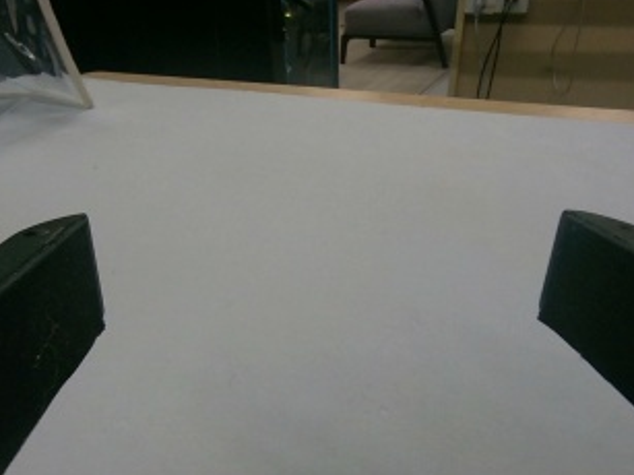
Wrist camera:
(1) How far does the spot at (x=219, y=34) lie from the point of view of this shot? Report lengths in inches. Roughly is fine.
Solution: 48 in
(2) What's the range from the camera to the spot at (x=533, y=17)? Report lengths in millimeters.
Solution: 1106 mm
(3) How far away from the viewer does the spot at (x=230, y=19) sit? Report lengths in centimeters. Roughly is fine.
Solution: 121 cm
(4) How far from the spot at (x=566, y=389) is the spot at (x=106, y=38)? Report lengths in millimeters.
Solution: 1252 mm
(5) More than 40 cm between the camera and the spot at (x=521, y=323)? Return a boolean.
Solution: False
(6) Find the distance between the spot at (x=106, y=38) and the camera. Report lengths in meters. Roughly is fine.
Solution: 1.10 m
